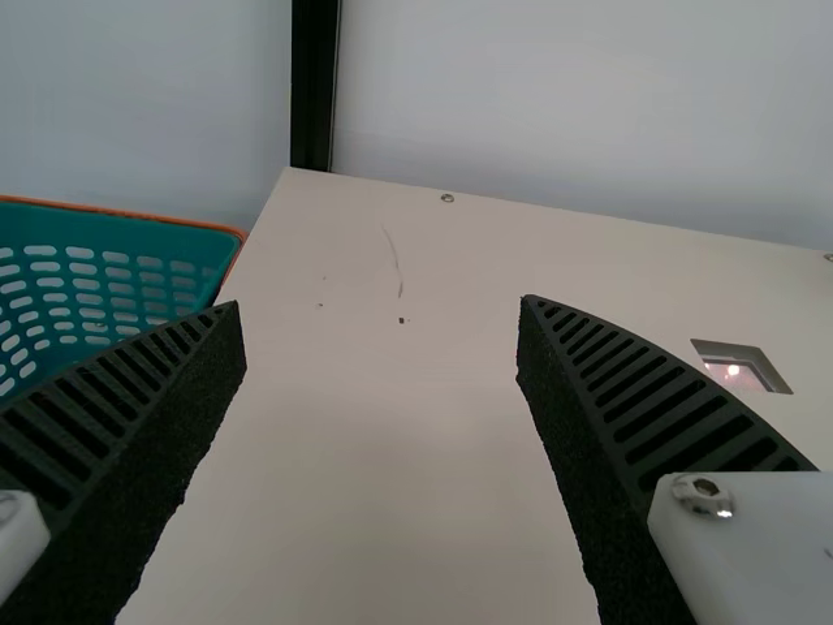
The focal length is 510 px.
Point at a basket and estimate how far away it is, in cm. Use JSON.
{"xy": [91, 276], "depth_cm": 52.2}
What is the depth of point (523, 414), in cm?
31.1
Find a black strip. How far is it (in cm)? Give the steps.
Location: (305, 137)
Edge pixels: (292, 84), (335, 86)
Span in pixels = √((335 - 292)² + (86 - 84)²) = 43 px
Real span ≈ 4.1 cm
Depth = focal length × real span / span in pixels = 510 × 4.1 / 43 = 48.6 cm
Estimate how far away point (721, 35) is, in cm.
48.3
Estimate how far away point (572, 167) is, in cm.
56.4
